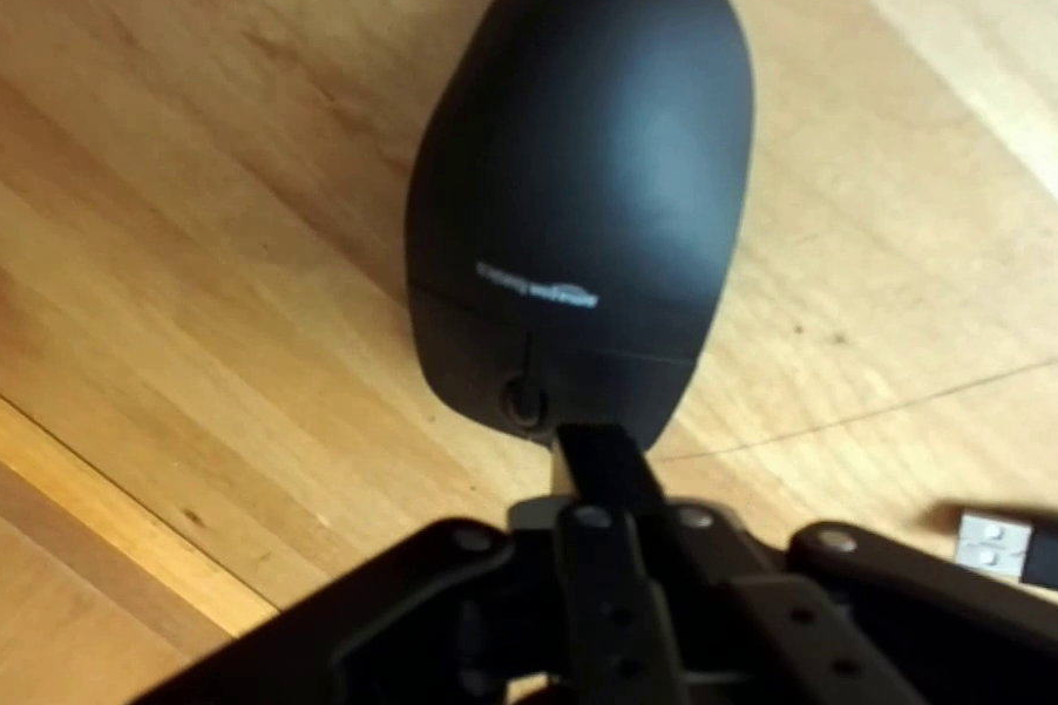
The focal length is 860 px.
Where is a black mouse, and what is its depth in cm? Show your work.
Location: (575, 200)
Endpoints: (414, 168), (738, 222)
Apparent span = sqrt((738 - 414)^2 + (222 - 168)^2) = 328 px
Actual span: about 5.7 cm
Distance = focal length * actual span / apparent span = 860 * 5.7 / 328 = 14.9 cm
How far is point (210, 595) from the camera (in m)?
0.316
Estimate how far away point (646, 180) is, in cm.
13.8
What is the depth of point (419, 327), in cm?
18.1
